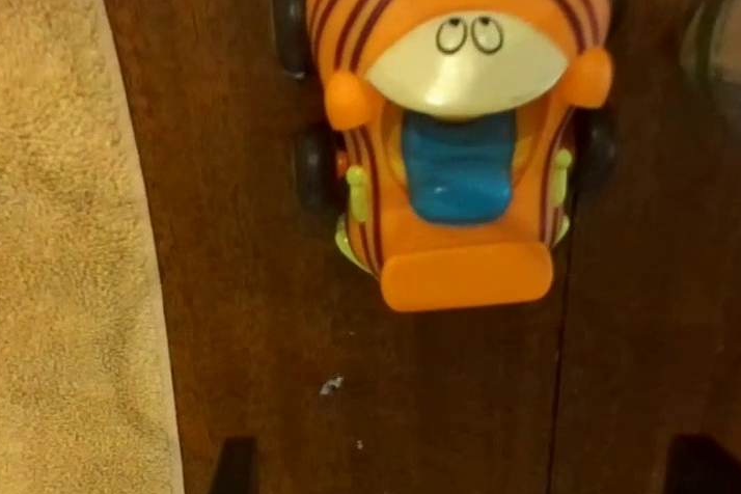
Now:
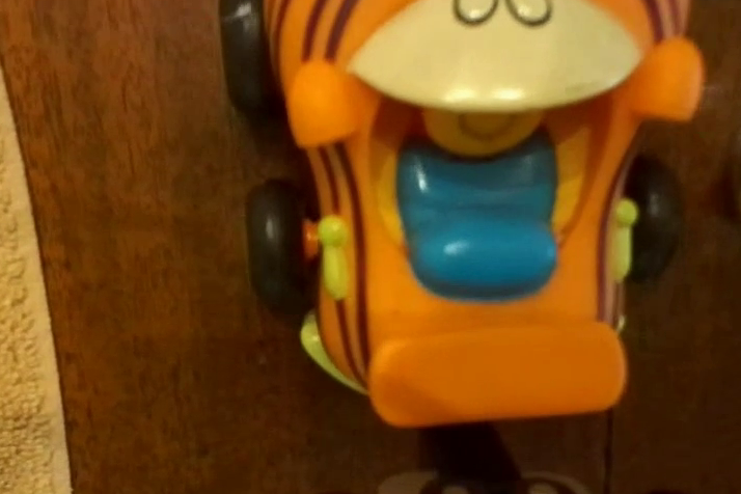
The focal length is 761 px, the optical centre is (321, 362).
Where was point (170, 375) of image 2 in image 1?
[232, 198]
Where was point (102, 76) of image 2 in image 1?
out of view
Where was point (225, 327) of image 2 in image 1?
[272, 161]
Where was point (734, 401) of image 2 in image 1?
[667, 214]
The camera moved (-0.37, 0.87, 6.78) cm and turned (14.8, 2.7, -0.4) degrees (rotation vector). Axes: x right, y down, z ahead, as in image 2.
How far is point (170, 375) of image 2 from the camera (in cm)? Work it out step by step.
Same point in image 1: (232, 198)
Lens distortion: small
With the camera's turn undone = (232, 198) rotated by (-14.8, -2.7, 0.4) degrees = (198, 396)
Shift in x = 198 − 170 = 28 px
Pixels from centre = 198 − 321 = -123 px
Depth = (focal length × move right − pixels from centre × move ahead) / shift = (761 × (-0.37) − (-123) × 6.78) / 28 = (-281.57 − (-833.94)) / 28 = 552.37 / 28 = 19.7 cm
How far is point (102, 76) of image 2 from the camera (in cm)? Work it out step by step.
Same point in image 1: out of view, so can't triangulate
Depth ≈ 18.0 cm
